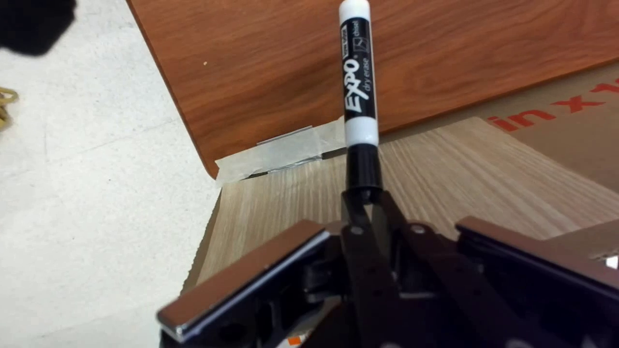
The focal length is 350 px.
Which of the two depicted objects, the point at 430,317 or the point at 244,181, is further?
the point at 244,181

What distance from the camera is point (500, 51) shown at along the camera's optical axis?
0.860 ft

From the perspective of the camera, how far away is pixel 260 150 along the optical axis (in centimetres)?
28.5

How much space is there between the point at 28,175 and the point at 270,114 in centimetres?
111.4

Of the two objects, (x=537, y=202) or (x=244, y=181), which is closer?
(x=537, y=202)

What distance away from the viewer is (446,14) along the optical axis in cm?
25.1

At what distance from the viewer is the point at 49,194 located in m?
1.071

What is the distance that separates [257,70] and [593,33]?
0.248 meters

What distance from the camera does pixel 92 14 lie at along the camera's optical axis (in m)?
0.898

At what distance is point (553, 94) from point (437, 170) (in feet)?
0.387

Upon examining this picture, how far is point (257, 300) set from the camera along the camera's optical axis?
9.8 centimetres

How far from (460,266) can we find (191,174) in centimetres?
102.5

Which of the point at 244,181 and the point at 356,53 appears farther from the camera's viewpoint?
the point at 244,181

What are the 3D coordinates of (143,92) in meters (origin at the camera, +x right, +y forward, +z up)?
(-0.451, 0.968, 0.224)

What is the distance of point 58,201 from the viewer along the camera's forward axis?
3.543 ft

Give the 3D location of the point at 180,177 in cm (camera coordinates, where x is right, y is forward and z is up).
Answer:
(-38.0, 105.0, -0.9)

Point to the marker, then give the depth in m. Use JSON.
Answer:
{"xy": [358, 82], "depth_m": 0.179}

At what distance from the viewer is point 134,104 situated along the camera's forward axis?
97.9 centimetres
